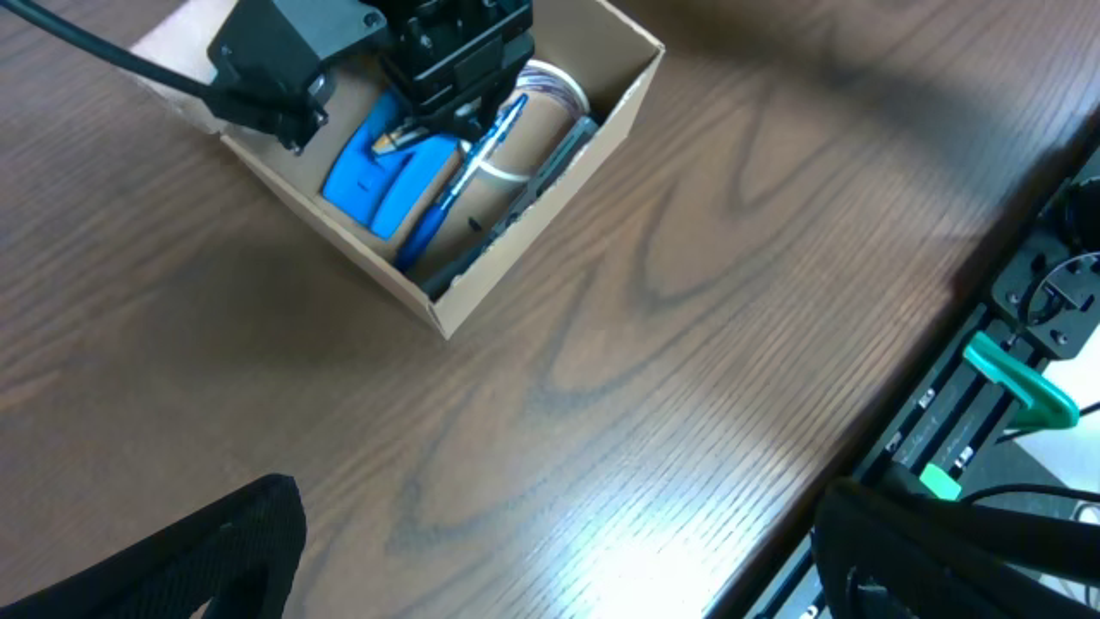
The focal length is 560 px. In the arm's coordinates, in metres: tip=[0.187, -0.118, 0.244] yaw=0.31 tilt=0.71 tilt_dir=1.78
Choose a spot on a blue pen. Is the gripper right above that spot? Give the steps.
Blue pen: at (430, 224)
Spot straight below the gripper: (515, 466)
Error right in the picture ≈ -0.059 m
Error up in the picture ≈ 0.150 m
Picture right, in the arm's axes = (cos(yaw), sin(yaw)) = (cos(0.31), sin(0.31)) = (0.952, 0.305)
Picture up, in the arm's axes = (-sin(yaw), cos(yaw)) = (-0.305, 0.952)
Move = error right × picture right + error up × picture up = -0.059 × (0.952, 0.305) + 0.150 × (-0.305, 0.952) = (-0.102, 0.125) m
Goal = tip + move = (0.187, -0.118) + (-0.102, 0.125) = (0.085, 0.007) m
Length of the move = √((-0.102)² + 0.125²) = 0.161 m
Lined up (within 0.02 m)? 0.161 ≥ 0.02, so no
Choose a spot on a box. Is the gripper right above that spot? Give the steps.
Box: at (590, 40)
Spot straight below the gripper: (515, 466)
Error right in the picture ≈ 0.037 m
Error up in the picture ≈ 0.249 m
Picture right, in the arm's axes = (cos(yaw), sin(yaw)) = (cos(0.31), sin(0.31)) = (0.952, 0.305)
Picture up, in the arm's axes = (-sin(yaw), cos(yaw)) = (-0.305, 0.952)
Move = error right × picture right + error up × picture up = 0.037 × (0.952, 0.305) + 0.249 × (-0.305, 0.952) = (-0.041, 0.248) m
Goal = tip + move = (0.187, -0.118) + (-0.041, 0.248) = (0.146, 0.130) m
Length of the move = √((-0.041)² + 0.248²) = 0.251 m
Lined up (within 0.02 m)? 0.251 ≥ 0.02, so no
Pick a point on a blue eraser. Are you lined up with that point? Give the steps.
Blue eraser: at (375, 186)
Spot straight below the gripper: (515, 466)
Error right in the picture ≈ -0.093 m
Error up in the picture ≈ 0.171 m
Picture right, in the arm's axes = (cos(yaw), sin(yaw)) = (cos(0.31), sin(0.31)) = (0.952, 0.305)
Picture up, in the arm's axes = (-sin(yaw), cos(yaw)) = (-0.305, 0.952)
Move = error right × picture right + error up × picture up = -0.093 × (0.952, 0.305) + 0.171 × (-0.305, 0.952) = (-0.141, 0.134) m
Goal = tip + move = (0.187, -0.118) + (-0.141, 0.134) = (0.046, 0.016) m
Length of the move = √((-0.141)² + 0.134²) = 0.195 m
Lined up (within 0.02 m)? 0.195 ≥ 0.02, so no
